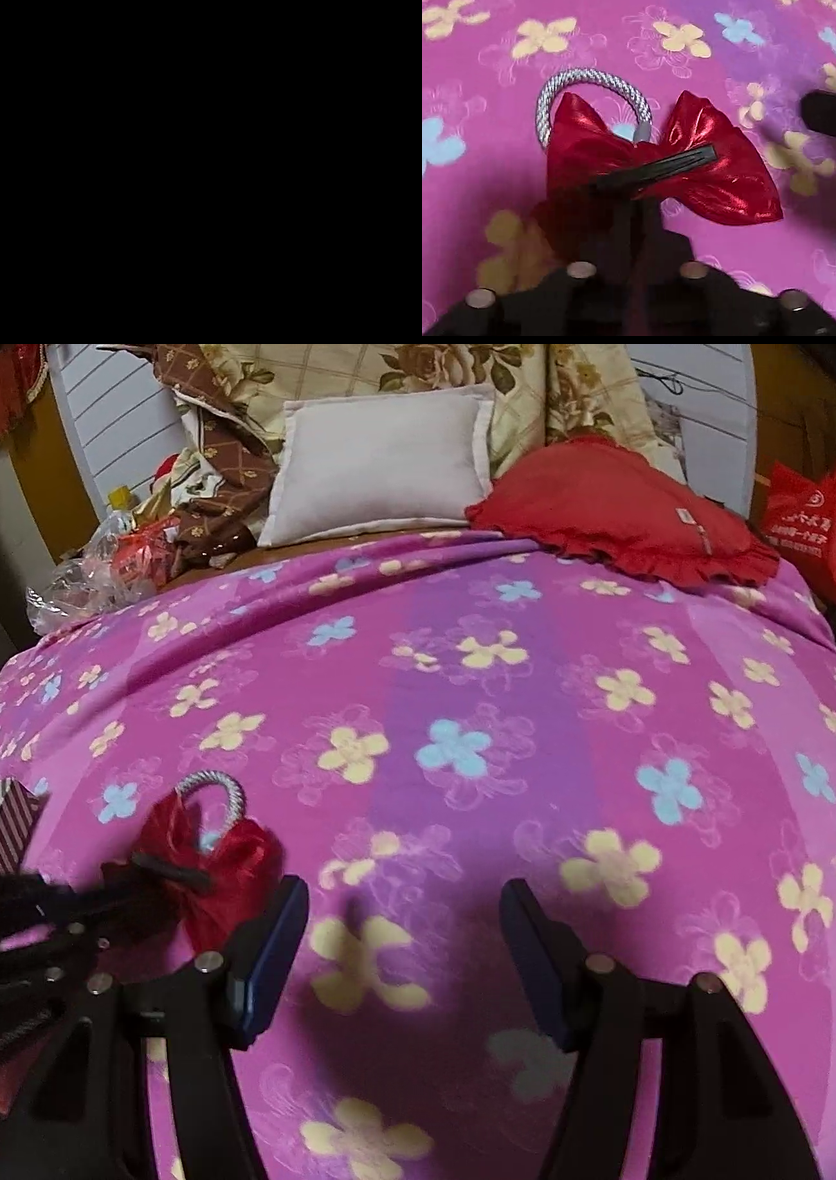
Is the red bow at (691, 160) more distant from the camera than 27 cm?
(1) Yes (2) No
Answer: (2)
Estimate how far from the lens the surface at (580, 173) is.
(1) 13.3 cm (2) 6.6 cm (3) 26.9 cm (4) 3.3 cm
Answer: (1)
How much greater is the camera distance to the surface at (738, 154) than to the surface at (636, 332)?
(1) 2.7 cm (2) 1.4 cm (3) 10.3 cm (4) 5.3 cm
Answer: (1)
What is the true 3D distance from the red bow at (691, 160) to the pink floral blanket at (439, 66)?
(1) 3.3 cm (2) 14.3 cm (3) 29.5 cm (4) 6.9 cm
Answer: (2)
Is the surface at (647, 191) in front of the surface at (653, 16), as seen from the camera?
(1) No (2) Yes
Answer: (2)
Calculate the distance from the surface at (636, 332) to the surface at (787, 143).
(1) 20.9 cm (2) 13.0 cm
Answer: (2)
How much larger is the depth of the surface at (787, 143) than that of the surface at (523, 253)?
(1) 1.1 cm (2) 5.0 cm (3) 2.3 cm
Answer: (2)
